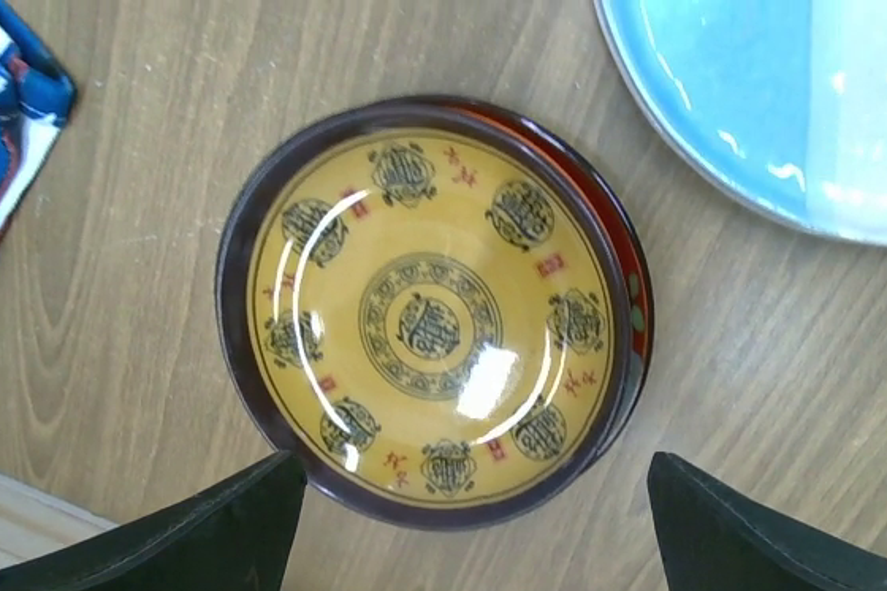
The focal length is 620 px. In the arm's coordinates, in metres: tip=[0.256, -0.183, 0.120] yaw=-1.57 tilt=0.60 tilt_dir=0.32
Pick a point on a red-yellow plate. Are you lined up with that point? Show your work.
Red-yellow plate: at (436, 309)
Going straight down, the gripper lands at: (530, 373)
Gap right in the image ≈ -0.035 m
Gap up in the image ≈ 0.022 m
Image right, in the arm's axes = (cos(yaw), sin(yaw)) = (cos(-1.57), sin(-1.57)) = (0.001, -1.000)
Image up, in the arm's axes = (-sin(yaw), cos(yaw)) = (1.000, 0.001)
Move = gap right × image right + gap up × image up = -0.035 × (0.001, -1.000) + 0.022 × (1.000, 0.001) = (0.022, 0.035) m
New position = tip + move = (0.256, -0.183) + (0.022, 0.035) = (0.278, -0.148) m
Length of the move = √(0.022² + 0.035²) = 0.041 m
Lined up (within 0.02 m)? 0.041 ≥ 0.02, so no
